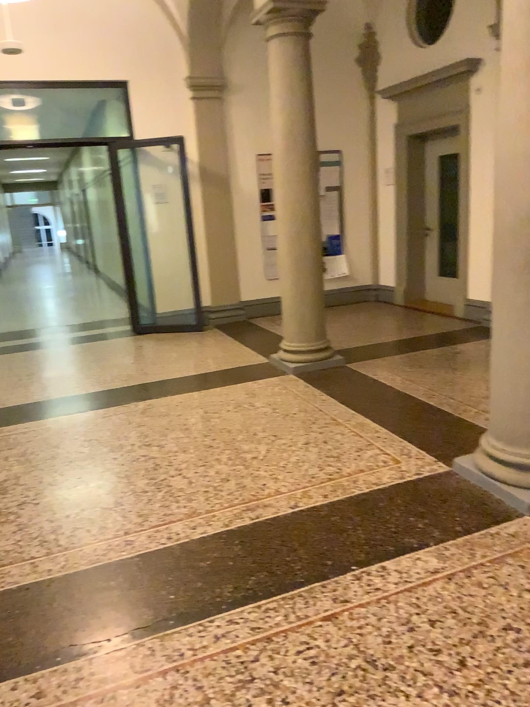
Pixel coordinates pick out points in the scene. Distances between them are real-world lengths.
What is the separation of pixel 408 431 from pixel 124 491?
177 cm

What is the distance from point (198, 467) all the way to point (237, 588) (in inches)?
46.1

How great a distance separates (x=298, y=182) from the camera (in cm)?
493

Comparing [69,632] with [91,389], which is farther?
[91,389]

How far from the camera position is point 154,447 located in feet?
12.3

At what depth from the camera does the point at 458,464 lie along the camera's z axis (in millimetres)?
3109

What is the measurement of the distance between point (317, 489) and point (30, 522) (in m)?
1.46

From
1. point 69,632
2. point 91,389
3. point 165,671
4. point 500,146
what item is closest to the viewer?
point 165,671

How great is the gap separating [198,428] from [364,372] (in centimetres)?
165

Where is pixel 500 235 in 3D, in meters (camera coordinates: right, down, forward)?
(1.07, -0.50, 2.65)

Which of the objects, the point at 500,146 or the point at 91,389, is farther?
the point at 91,389

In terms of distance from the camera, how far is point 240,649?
78.4 inches

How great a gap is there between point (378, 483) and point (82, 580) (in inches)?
59.2

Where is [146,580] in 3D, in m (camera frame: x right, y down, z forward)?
(-0.48, 0.96, 2.39)

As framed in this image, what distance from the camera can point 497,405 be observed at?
9.19 feet

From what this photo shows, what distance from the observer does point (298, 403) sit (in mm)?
4332

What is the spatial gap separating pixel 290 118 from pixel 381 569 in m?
3.74

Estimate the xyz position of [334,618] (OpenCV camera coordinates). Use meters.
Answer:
(0.25, 0.98, 2.10)

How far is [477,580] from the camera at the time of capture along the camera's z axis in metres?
2.25

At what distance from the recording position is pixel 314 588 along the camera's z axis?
89.4 inches

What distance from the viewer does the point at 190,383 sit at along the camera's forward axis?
16.2ft

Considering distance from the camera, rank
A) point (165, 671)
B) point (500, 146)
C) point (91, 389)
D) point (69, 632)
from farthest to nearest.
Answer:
point (91, 389) → point (500, 146) → point (69, 632) → point (165, 671)
